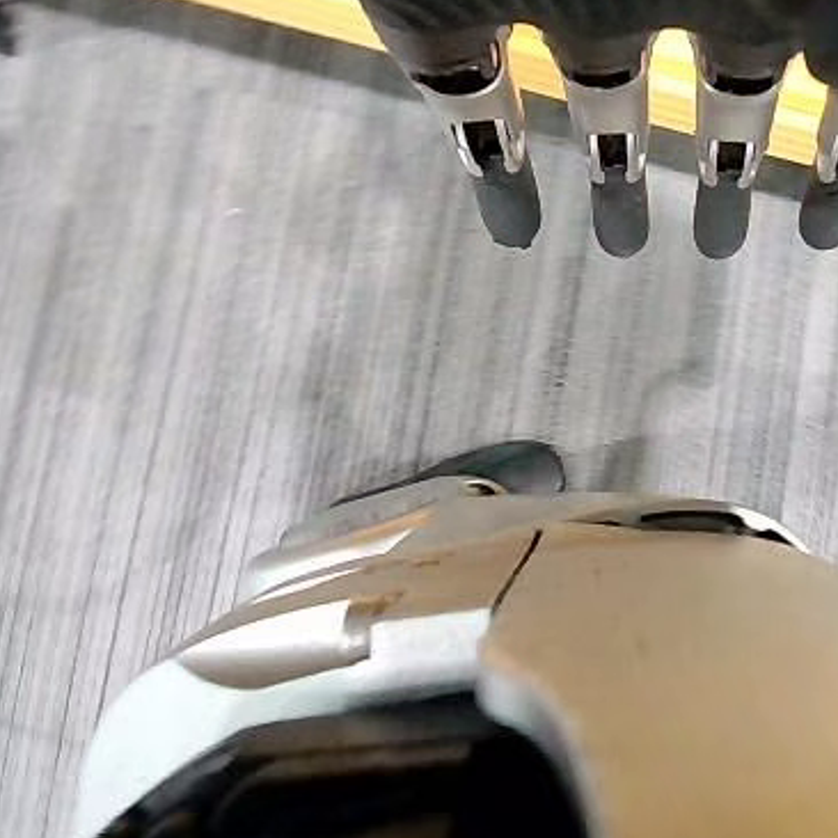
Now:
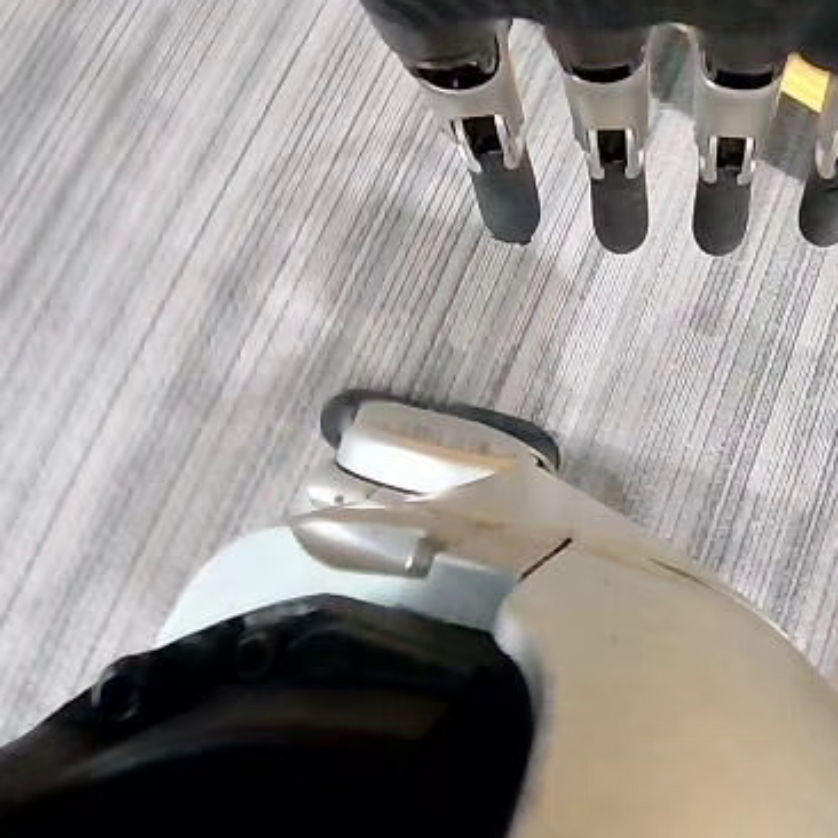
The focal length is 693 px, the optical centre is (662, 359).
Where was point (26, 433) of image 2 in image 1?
[50, 671]
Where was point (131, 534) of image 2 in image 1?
hidden
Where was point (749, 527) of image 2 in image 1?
hidden
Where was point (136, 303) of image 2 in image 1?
[117, 518]
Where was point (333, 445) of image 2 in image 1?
hidden
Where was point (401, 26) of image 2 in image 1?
on the gripper
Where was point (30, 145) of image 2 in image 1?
out of view
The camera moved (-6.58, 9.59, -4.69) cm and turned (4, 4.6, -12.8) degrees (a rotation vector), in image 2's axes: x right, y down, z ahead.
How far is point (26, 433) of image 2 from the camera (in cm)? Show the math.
Match in image 1: (50, 671)
Lens distortion: small
Corrected for the turn = (50, 671) rotated by (-4, -4.6, 12.8) degrees = (-145, 591)
Shift in x = -145 - 26 = -171 px
Pixels from centre = -145 - 662 = -807 px
Depth = (focal length · move right - pixels from centre · move ahead) / shift = (693 · (-6.58) - (-807) · (-4.69)) / (-171) = (-4559.94 - 3784.83) / (-171) = -8344.77 / (-171) = 48.8 cm
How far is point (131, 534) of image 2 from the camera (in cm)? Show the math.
Match in image 1: hidden, so can't triangulate
Estimated depth ≈ 50.1 cm
